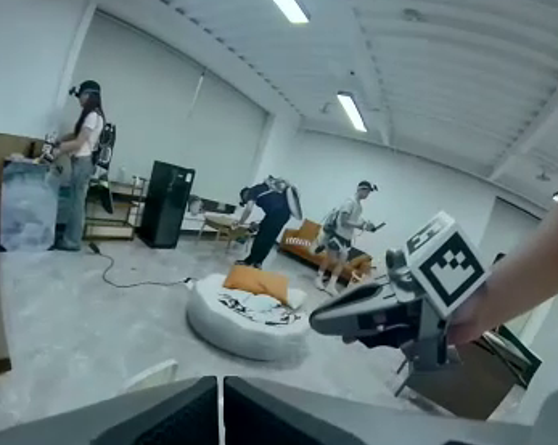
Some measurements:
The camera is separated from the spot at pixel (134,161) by 2.72 meters.
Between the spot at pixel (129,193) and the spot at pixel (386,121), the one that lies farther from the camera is the spot at pixel (386,121).
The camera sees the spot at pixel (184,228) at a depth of 3.63 meters.
